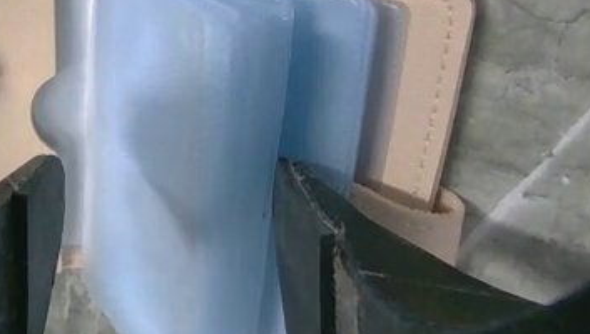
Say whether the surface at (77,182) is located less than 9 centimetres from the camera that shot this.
nope
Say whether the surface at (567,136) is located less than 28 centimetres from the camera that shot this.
yep
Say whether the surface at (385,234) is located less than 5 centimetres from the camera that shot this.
nope
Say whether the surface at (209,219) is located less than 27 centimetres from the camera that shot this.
yep
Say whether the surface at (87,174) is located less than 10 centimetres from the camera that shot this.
nope
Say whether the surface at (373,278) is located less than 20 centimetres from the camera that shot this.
yep
